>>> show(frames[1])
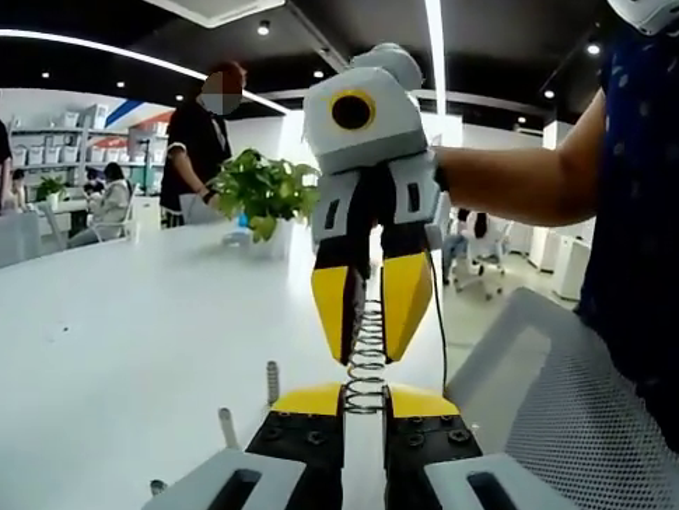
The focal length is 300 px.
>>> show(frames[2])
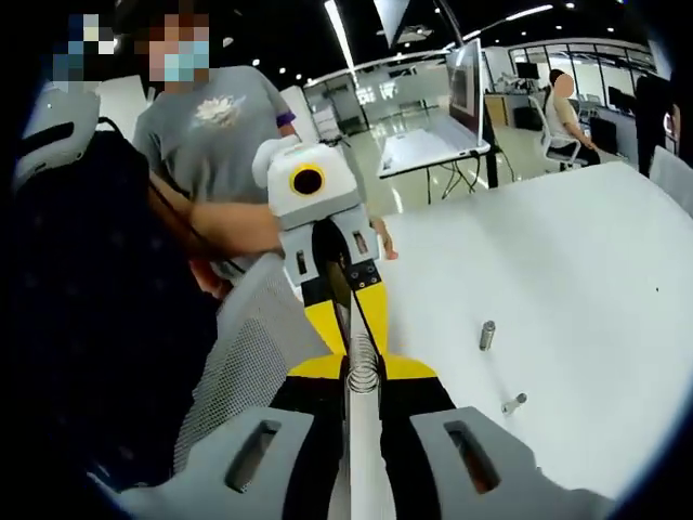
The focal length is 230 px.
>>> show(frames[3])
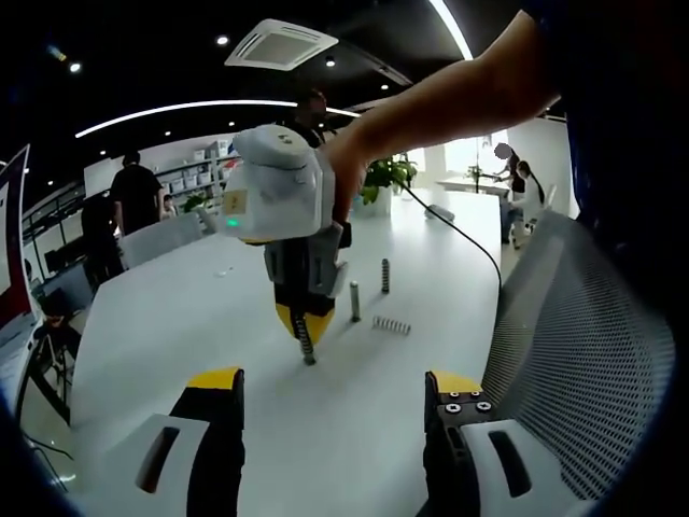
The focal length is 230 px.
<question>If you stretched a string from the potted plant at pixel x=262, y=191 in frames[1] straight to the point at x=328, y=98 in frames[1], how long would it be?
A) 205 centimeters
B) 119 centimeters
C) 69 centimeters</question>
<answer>C</answer>
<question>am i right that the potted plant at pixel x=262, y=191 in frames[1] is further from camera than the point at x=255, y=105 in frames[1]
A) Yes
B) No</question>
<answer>B</answer>
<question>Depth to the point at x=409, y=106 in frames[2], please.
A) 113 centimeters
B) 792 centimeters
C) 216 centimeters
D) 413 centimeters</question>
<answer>D</answer>
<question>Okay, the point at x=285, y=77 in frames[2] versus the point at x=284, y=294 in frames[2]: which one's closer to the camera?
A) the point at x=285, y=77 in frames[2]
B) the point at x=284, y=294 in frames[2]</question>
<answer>B</answer>
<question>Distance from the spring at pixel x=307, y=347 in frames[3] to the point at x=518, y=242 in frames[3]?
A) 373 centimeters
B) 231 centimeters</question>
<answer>A</answer>
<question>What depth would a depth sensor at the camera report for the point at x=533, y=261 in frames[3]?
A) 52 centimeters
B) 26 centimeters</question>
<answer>B</answer>
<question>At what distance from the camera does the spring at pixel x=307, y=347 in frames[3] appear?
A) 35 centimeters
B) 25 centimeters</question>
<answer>B</answer>
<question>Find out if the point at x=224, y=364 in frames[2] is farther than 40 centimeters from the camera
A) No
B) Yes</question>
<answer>A</answer>
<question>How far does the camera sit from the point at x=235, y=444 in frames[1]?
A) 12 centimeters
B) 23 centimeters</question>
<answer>B</answer>
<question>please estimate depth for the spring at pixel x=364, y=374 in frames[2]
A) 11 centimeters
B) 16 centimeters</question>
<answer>A</answer>
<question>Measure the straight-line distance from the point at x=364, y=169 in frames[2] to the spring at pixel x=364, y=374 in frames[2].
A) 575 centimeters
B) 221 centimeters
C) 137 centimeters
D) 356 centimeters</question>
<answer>D</answer>
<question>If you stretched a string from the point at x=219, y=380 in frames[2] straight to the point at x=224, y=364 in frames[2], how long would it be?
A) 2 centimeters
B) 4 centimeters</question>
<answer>A</answer>
